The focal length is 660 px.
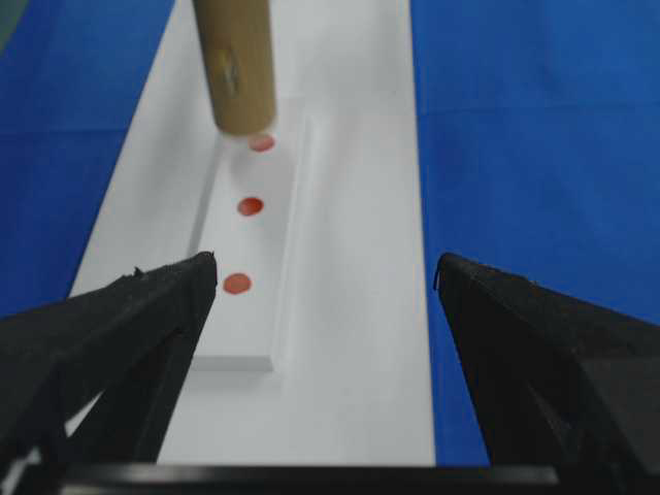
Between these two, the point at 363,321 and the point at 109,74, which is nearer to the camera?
the point at 363,321

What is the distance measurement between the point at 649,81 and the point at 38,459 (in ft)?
1.784

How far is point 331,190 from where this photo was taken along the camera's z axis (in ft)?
1.523

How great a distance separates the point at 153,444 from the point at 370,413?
0.237 meters

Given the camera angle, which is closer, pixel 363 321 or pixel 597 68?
pixel 363 321

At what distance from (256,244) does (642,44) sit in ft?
1.239

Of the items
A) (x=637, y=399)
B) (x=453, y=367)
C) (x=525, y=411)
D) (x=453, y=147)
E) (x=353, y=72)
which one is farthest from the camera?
(x=353, y=72)

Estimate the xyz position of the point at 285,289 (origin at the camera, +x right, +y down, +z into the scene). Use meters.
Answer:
(-0.020, 0.027, 0.394)

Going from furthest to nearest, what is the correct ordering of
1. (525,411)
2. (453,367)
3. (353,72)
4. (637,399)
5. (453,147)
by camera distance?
(353,72) → (453,147) → (453,367) → (525,411) → (637,399)

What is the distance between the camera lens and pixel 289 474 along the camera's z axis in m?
0.076

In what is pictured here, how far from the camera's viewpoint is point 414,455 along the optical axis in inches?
13.19

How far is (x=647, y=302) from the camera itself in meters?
0.387

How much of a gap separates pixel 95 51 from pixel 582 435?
61.8 centimetres

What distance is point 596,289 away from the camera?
1.298ft

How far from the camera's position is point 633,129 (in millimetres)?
482

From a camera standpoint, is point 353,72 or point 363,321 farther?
point 353,72

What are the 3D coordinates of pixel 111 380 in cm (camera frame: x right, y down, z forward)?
(-3.4, 2.2, 10.8)

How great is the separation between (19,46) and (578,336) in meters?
0.661

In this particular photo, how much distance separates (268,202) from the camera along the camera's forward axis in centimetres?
43.4

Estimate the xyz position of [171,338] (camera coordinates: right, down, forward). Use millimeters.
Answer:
(-32, 21, 143)

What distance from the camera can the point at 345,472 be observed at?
76mm

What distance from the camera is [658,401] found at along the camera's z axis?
8.7cm

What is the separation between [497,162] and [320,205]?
5.22 inches
